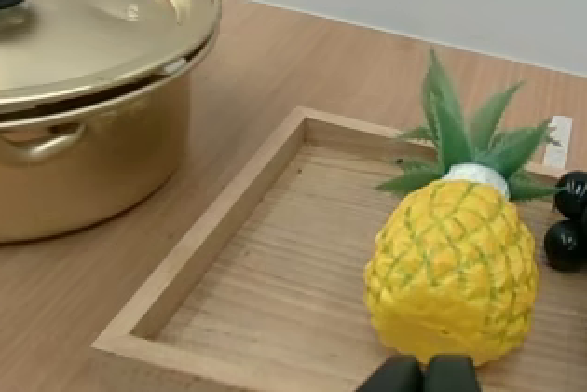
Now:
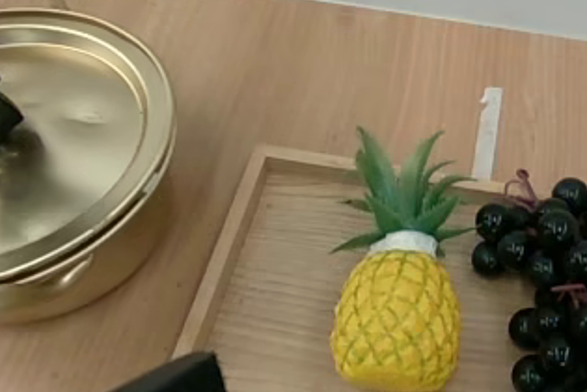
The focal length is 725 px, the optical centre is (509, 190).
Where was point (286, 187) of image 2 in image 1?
[322, 158]
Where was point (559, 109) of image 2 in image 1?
out of view
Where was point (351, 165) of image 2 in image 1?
[403, 138]
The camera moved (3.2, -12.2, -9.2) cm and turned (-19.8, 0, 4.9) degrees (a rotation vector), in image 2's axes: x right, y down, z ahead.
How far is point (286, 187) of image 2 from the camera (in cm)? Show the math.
Same point in image 1: (322, 158)
Lens distortion: small
Corrected for the turn = (322, 158) rotated by (19.8, 0, -4.9) degrees = (294, -89)
Disparity in y = -89 - 187 = -276 px
Pixels from centre = -89 - 190 = -279 px
Depth = (focal length * move down - pixels from centre * move ahead) / disparity = (725 * (-12.2) - (-279) * (-9.2)) / (-276) = (-8845 - 2566.8) / (-276) = -11411.8 / (-276) = 41.3 cm
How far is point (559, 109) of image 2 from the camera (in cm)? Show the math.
Same point in image 1: out of view, so can't triangulate
Depth by eye ≈ 48.2 cm
